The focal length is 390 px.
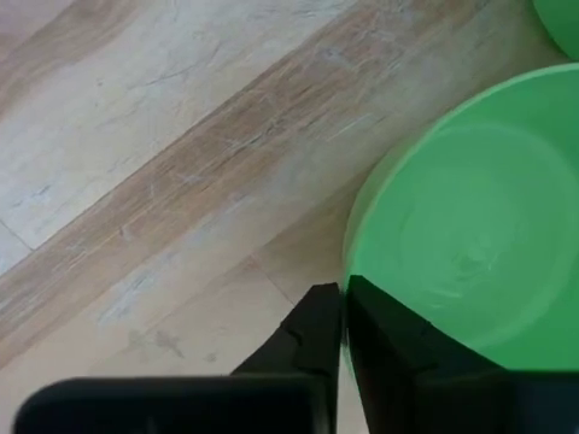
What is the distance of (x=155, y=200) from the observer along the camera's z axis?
0.434ft

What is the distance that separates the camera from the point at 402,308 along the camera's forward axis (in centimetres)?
8.2

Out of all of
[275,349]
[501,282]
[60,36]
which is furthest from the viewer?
[501,282]

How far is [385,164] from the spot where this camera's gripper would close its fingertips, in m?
0.04

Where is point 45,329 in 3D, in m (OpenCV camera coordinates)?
(-0.087, 0.040, 0.140)

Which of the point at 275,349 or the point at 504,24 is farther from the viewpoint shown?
the point at 504,24

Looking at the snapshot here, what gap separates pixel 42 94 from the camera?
0.395 feet

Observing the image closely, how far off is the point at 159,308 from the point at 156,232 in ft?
0.10

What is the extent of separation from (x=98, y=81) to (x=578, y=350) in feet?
0.59

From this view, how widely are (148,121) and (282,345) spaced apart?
0.296 ft

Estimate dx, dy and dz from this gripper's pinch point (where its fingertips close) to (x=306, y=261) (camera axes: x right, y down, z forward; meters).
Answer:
(-0.007, -0.004, 0.035)

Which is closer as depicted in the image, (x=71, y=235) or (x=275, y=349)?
(x=275, y=349)

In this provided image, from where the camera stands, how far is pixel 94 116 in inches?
4.86

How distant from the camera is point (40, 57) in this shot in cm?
11.8

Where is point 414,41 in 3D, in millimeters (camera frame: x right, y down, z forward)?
(41, -58, 128)

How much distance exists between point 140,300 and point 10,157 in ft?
0.20

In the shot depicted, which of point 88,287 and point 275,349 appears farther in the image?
point 88,287

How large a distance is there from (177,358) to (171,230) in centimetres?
5.1

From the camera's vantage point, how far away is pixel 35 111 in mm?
121

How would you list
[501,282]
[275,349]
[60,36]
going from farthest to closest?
[501,282] > [60,36] > [275,349]

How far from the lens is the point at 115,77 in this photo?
0.12m

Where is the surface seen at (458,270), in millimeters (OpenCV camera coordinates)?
(62, 20, 141)

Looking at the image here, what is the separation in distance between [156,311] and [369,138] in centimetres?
9.8

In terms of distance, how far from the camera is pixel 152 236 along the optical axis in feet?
0.44

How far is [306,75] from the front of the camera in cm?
12.7

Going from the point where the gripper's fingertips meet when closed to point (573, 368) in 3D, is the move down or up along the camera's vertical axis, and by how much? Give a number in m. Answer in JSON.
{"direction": "down", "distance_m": 0.031}

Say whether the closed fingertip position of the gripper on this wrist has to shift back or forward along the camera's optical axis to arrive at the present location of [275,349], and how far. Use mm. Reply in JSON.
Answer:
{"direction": "back", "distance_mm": 43}
